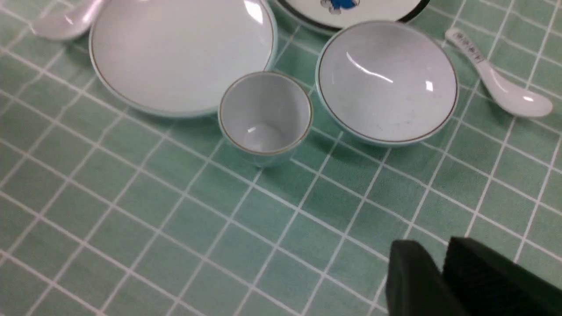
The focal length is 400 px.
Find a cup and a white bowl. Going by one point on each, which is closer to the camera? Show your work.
Cup: pixel (266, 105), depth ≈ 35.8 cm
White bowl: pixel (387, 86), depth ≈ 40.9 cm
Comparison: 35.8 < 40.9
Closer: cup
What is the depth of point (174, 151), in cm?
37.5
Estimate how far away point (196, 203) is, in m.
0.360
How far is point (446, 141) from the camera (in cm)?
39.4
